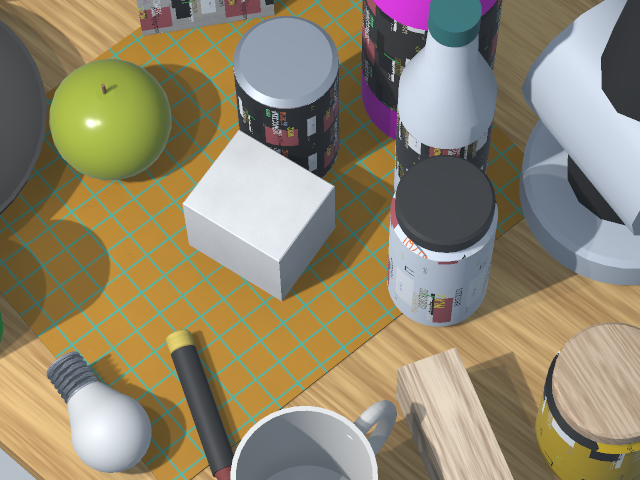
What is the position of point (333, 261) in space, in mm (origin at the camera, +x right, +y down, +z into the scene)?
(9, 14, 1385)

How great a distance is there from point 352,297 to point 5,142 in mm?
257

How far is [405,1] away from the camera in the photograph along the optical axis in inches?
49.43

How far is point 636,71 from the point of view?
121.9cm

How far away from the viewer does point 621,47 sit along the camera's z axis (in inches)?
48.23

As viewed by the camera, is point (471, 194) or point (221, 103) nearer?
point (471, 194)

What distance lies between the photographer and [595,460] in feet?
4.13

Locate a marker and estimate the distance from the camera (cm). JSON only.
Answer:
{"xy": [201, 403], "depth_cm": 132.7}

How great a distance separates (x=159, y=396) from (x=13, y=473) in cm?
99.9

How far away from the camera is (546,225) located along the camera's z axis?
1.36m

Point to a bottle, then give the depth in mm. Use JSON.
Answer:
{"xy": [446, 91], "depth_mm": 1246}

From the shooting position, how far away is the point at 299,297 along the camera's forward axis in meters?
1.38

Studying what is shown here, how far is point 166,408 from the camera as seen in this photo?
4.408ft

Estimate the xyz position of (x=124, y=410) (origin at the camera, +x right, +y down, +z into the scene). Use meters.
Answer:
(-0.120, 0.105, 1.294)

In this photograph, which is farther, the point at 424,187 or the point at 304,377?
the point at 304,377

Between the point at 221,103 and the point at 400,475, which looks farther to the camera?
the point at 221,103

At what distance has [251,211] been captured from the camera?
132.9cm

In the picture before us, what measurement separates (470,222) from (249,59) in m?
0.18

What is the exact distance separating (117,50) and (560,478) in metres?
0.43
